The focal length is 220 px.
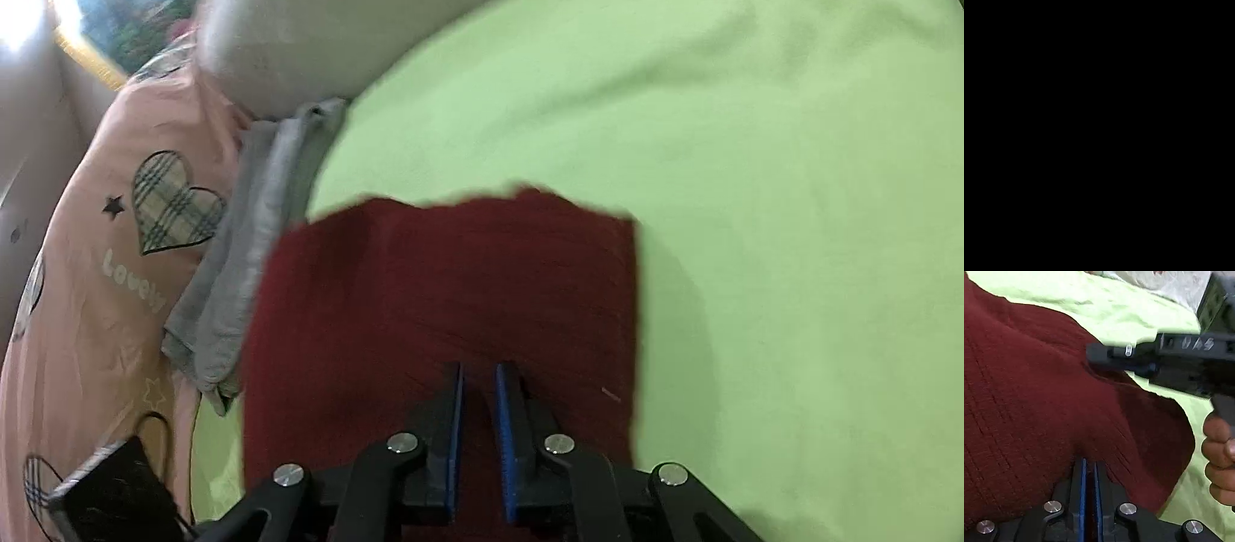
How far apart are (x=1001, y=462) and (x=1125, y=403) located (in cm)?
10.3

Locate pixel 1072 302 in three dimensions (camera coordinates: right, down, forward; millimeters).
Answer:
(-48, -193, 369)

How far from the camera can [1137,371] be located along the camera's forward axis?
7.00 inches

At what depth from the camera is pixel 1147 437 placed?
0.534ft

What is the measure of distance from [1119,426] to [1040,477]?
0.07m

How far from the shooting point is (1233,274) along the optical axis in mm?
1134

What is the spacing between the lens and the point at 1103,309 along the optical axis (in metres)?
0.42

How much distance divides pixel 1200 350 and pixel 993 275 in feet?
1.09

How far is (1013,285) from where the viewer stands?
291 millimetres

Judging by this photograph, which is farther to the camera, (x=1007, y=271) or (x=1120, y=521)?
(x=1007, y=271)

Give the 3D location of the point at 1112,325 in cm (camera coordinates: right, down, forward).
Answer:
(2.8, -16.4, 41.5)

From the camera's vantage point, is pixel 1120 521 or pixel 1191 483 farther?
pixel 1191 483

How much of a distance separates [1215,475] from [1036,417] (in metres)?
0.14

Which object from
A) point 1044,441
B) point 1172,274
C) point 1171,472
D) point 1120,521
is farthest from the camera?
point 1172,274

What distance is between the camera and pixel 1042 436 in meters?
0.11

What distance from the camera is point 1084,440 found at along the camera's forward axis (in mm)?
122

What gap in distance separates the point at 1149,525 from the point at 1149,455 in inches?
3.79

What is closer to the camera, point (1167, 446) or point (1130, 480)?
point (1130, 480)

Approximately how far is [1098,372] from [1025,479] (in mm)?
108

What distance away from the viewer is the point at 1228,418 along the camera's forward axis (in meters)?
0.14

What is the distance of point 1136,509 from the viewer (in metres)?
0.07

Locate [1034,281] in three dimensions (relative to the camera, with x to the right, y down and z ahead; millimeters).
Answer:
(-113, -227, 332)

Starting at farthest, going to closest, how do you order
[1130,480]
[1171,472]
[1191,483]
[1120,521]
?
[1191,483] → [1171,472] → [1130,480] → [1120,521]
